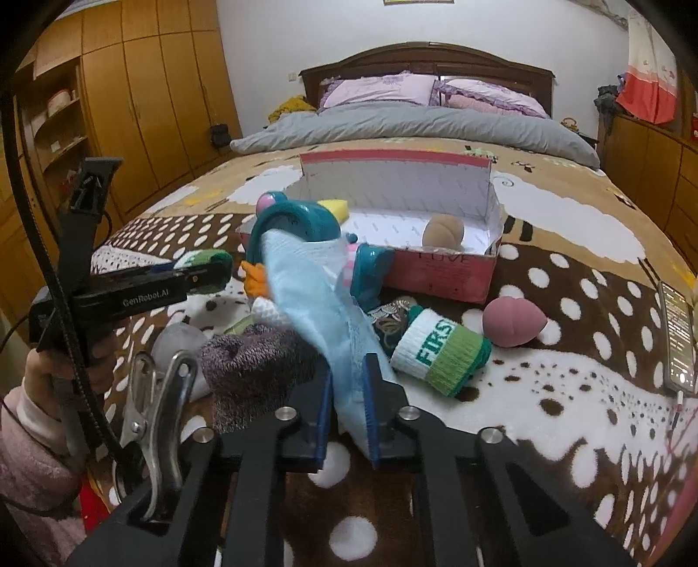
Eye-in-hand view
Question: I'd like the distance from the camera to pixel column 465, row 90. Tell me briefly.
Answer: Looks like 111 centimetres.

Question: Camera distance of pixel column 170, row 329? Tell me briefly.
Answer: 20 centimetres.

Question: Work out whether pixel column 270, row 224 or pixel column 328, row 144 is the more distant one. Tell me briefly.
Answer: It would be pixel column 328, row 144.

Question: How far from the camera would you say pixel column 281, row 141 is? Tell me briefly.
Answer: Pixel column 281, row 141 sits about 107 centimetres away.

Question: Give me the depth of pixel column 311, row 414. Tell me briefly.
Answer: 8 centimetres or so.

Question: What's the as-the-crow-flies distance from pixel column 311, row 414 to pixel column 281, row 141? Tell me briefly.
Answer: That's roughly 127 centimetres.

